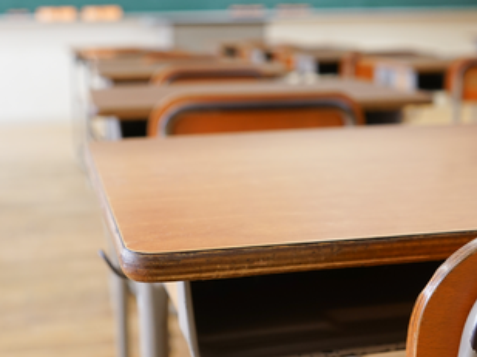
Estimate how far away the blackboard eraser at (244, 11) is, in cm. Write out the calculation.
Edges: (227, 10), (265, 10)
Physical size ≈ 37.2 cm
Apparent size = 265 − 227 = 38 px
Focal length ≈ 770 px
Distance = focal length × physical size ÷ apparent size = 770 × 37.2 ÷ 38 = 753.8 cm
